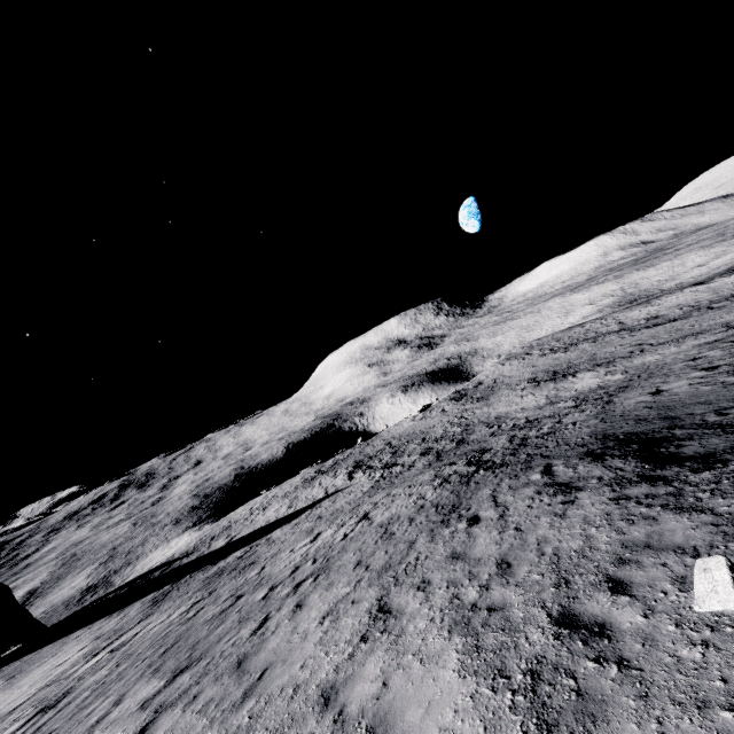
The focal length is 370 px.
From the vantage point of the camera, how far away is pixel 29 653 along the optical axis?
26.3 metres

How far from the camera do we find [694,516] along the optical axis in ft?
20.8

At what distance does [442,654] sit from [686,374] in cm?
1974

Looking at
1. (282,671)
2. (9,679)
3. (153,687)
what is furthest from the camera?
(9,679)

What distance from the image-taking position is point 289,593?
12.3 metres

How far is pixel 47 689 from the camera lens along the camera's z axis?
51.5 feet

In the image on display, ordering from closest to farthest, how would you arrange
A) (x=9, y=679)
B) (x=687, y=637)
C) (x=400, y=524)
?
1. (x=687, y=637)
2. (x=400, y=524)
3. (x=9, y=679)

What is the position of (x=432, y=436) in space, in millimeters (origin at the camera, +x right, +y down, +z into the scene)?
(6856, 7214, 38156)

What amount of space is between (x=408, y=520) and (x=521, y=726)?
34.2ft

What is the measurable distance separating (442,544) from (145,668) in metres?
10.6

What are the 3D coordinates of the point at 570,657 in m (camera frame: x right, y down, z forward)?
(2.55, 3.64, 4.60)

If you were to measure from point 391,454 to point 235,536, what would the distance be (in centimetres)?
1702

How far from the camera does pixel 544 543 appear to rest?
25.4ft

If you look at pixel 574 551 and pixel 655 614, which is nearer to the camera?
pixel 655 614

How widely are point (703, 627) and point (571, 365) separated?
139 ft

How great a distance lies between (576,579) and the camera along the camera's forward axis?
6.07 meters

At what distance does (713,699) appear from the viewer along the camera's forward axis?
3395mm

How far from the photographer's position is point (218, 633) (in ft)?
38.5

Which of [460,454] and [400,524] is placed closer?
[400,524]

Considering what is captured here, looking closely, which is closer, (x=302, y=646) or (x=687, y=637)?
(x=687, y=637)

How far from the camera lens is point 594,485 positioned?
952cm

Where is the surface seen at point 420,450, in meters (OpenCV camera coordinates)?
(5.07, 7.91, 34.91)

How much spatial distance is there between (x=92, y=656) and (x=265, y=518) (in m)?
19.0
